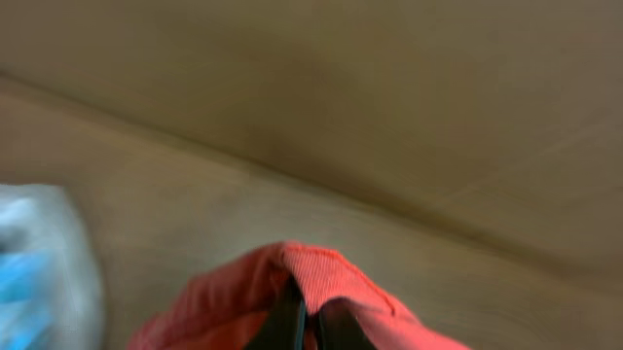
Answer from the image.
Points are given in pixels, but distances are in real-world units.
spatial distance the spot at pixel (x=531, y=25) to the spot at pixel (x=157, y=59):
34.2 centimeters
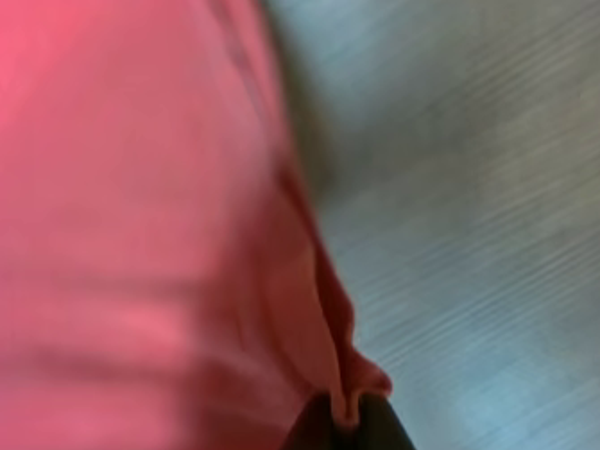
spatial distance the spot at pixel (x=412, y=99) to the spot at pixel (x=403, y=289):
10.4 centimeters
